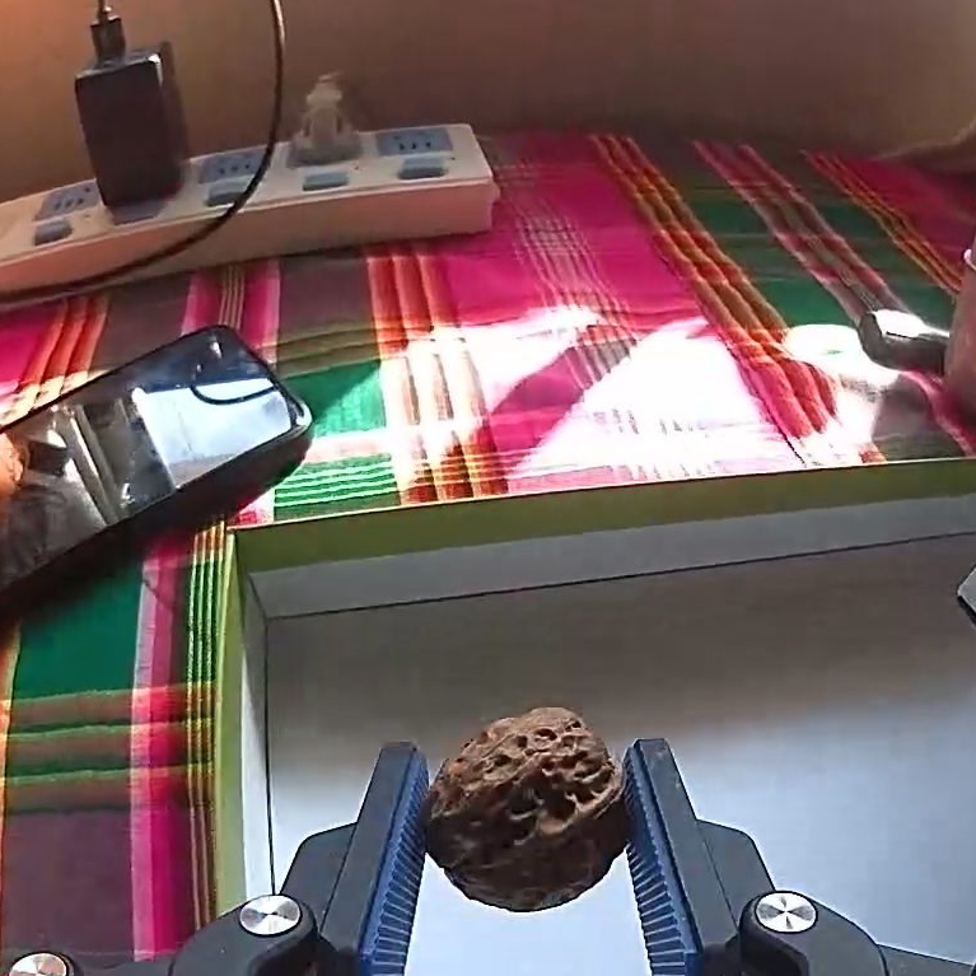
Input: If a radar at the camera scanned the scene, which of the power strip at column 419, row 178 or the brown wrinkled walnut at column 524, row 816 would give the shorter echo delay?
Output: the brown wrinkled walnut
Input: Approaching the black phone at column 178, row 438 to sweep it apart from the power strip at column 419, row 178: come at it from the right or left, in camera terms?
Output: right
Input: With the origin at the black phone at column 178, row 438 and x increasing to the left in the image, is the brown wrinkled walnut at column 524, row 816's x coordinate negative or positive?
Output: negative
